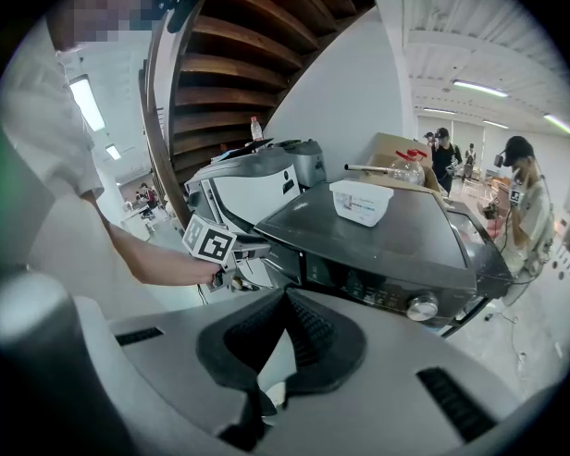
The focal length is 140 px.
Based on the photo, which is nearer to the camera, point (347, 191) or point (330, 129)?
point (347, 191)

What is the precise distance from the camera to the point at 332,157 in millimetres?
1421

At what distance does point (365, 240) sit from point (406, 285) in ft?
0.454

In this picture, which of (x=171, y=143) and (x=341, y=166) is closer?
(x=171, y=143)

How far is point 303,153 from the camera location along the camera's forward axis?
111.3 cm

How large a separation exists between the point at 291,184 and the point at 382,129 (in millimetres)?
1172

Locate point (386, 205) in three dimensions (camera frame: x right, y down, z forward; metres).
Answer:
(0.265, -0.056, 0.313)

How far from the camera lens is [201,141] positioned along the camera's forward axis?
1.279m

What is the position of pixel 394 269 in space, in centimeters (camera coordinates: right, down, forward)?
(20.7, 8.1, 21.9)

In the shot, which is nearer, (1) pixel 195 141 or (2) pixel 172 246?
(1) pixel 195 141

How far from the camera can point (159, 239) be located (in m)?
2.593

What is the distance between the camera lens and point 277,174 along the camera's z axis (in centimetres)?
69.5

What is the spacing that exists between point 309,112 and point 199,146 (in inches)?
50.83

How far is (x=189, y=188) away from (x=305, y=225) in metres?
0.818

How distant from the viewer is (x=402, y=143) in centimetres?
96.0

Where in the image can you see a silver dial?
(419,308)

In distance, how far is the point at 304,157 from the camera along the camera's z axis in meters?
1.117

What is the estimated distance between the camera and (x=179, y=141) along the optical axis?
108.8 cm
